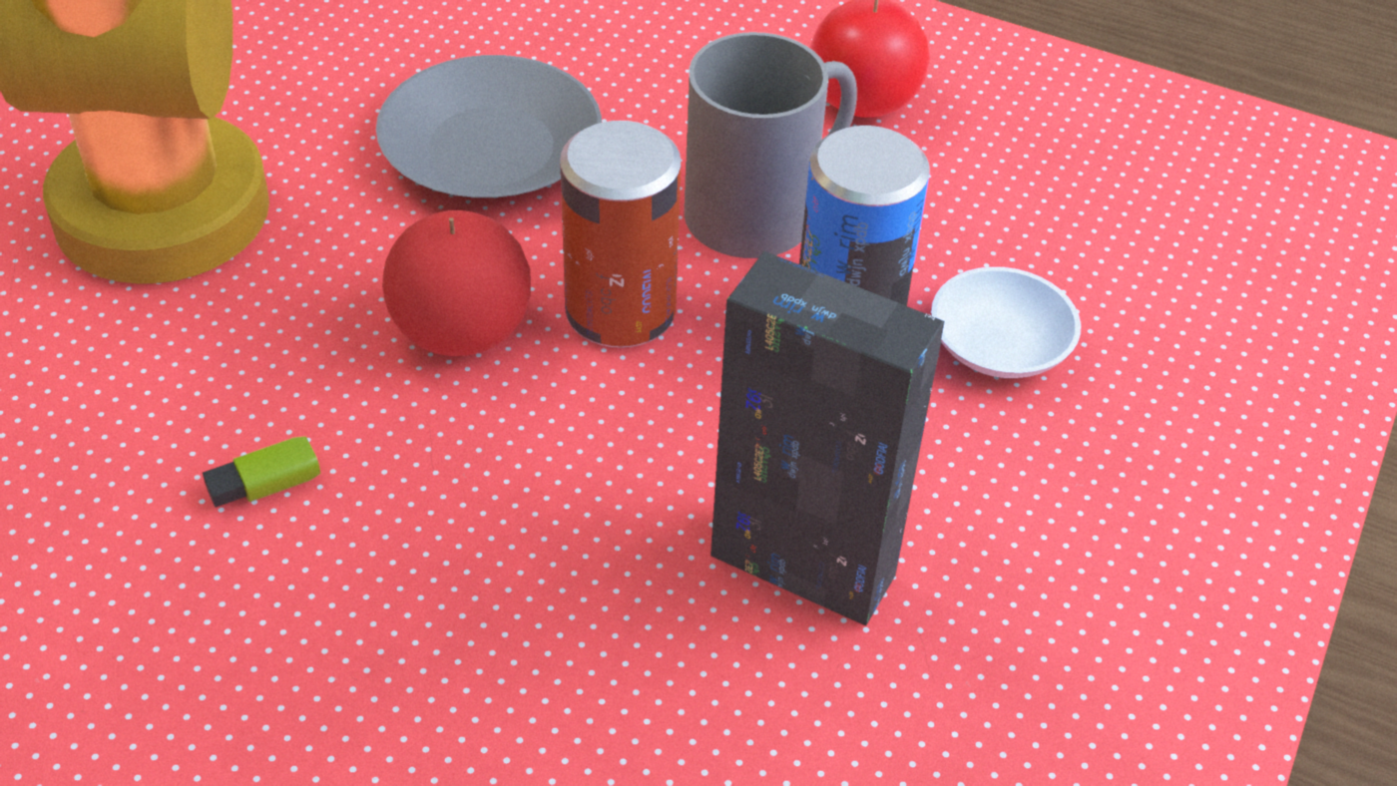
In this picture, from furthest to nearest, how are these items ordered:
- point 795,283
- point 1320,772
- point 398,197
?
point 1320,772 > point 398,197 > point 795,283

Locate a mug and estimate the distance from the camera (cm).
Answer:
[755, 152], 102.3 cm

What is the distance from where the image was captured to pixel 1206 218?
1.12m

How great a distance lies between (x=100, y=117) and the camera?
991 mm

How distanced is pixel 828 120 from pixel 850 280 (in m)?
0.23

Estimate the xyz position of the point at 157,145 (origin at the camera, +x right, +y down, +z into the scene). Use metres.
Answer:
(-0.311, -0.143, 1.011)

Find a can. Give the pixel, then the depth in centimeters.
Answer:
(620, 232), 95.8 centimeters

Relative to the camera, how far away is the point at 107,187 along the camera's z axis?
103.1cm

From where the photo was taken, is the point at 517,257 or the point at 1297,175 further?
the point at 1297,175

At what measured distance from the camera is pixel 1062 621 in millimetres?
908

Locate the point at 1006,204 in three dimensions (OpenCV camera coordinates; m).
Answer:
(0.197, -0.121, 1.127)

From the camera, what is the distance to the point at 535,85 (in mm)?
1171

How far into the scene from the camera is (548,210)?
3.638 ft

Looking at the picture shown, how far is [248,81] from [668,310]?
1.203ft

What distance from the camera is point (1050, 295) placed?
3.429 ft

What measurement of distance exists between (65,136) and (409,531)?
0.41 m

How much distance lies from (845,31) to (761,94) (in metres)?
0.09

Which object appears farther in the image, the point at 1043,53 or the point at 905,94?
the point at 1043,53

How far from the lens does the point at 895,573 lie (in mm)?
920
